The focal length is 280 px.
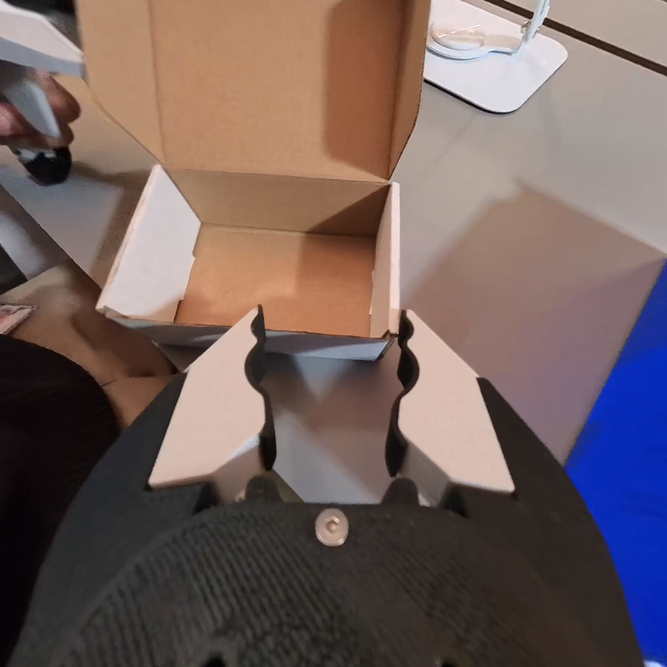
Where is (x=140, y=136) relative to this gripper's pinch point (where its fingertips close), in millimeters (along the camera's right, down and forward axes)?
(-109, -97, 5)

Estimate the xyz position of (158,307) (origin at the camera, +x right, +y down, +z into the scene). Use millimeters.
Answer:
(-111, -17, 177)

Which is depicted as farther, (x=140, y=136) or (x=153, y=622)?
(x=140, y=136)

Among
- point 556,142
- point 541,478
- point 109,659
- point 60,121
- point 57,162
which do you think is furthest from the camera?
point 556,142

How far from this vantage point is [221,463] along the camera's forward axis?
6.4cm

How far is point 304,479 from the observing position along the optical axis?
0.542ft

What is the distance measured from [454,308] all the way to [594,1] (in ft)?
1.746

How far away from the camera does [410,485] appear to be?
0.060 m

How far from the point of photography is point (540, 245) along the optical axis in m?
0.230

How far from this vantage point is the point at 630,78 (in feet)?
1.038

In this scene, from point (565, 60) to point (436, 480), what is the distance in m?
0.500

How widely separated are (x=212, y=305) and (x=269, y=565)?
0.589 feet

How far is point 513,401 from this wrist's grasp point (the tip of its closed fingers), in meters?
0.136

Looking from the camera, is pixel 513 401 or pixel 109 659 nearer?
pixel 109 659

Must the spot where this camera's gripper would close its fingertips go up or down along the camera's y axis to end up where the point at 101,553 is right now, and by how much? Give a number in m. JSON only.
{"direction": "down", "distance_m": 0.053}

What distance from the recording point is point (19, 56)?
13.1 cm

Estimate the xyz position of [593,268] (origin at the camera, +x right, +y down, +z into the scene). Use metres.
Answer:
(0.208, -0.052, 0.223)

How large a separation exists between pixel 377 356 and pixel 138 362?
24.9 cm

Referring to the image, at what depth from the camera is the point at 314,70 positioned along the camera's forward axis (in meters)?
0.162

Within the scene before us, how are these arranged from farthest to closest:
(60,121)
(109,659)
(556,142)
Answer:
(556,142) > (60,121) > (109,659)

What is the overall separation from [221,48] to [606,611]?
0.257 meters

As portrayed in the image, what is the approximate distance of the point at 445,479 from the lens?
0.062 m

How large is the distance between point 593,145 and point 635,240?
11.6 centimetres

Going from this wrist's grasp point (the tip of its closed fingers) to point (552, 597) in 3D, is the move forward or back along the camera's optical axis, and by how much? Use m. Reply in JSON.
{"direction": "back", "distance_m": 0.110}

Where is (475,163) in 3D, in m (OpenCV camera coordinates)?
(0.134, -0.161, 0.264)

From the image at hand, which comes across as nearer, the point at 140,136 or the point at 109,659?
the point at 109,659

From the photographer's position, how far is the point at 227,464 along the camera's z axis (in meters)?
0.064
